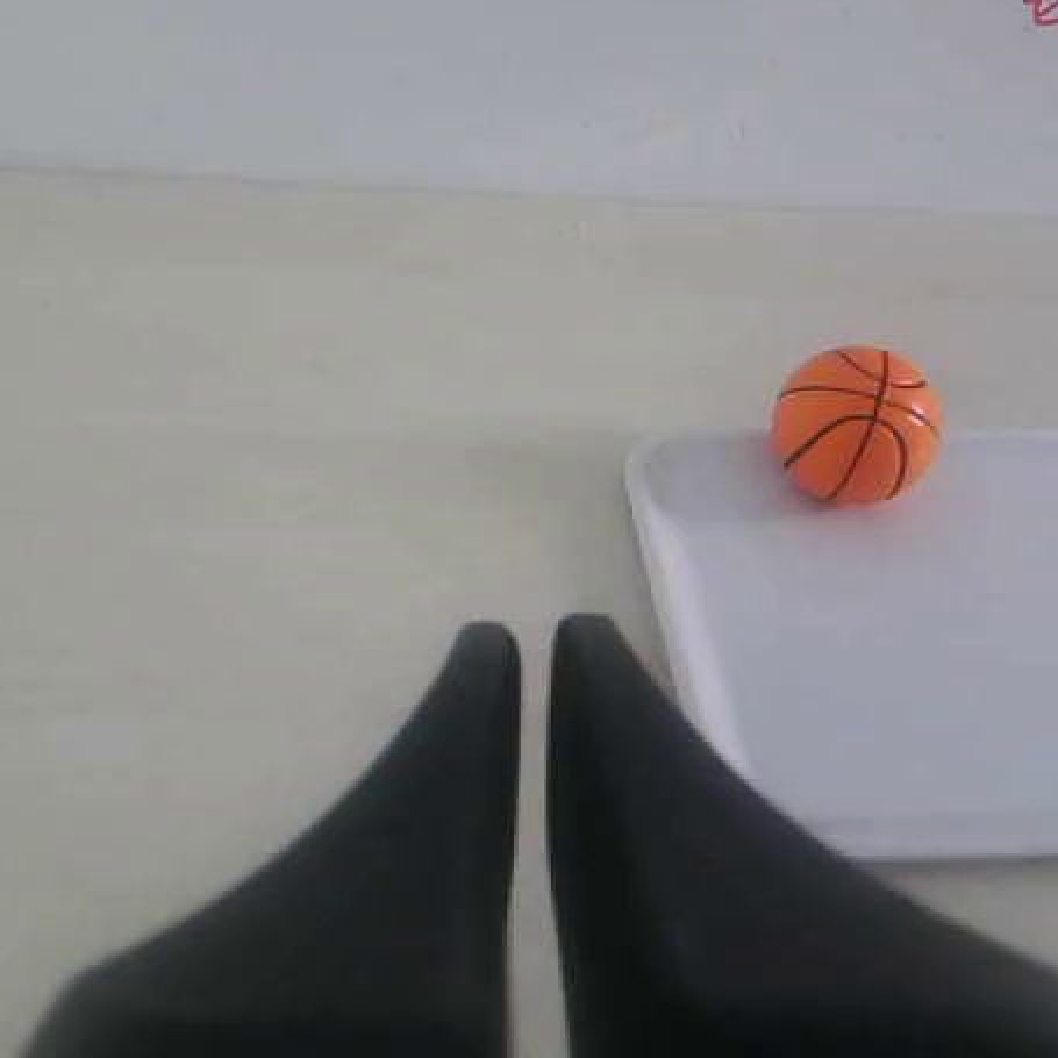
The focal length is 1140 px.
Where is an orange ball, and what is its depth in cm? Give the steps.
Pixel: (859, 424)
Endpoints: (770, 426), (942, 426)
Size in the image = 942 − 770 = 172 px
Physical size ≈ 6.1 cm
Distance from the camera = focal length × physical size ÷ size in the image = 1140 × 6.1 ÷ 172 = 40.4 cm
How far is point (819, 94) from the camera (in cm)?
63.0
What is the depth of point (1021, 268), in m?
0.629
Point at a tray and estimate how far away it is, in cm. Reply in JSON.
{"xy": [1052, 687], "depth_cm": 37.1}
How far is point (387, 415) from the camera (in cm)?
47.7
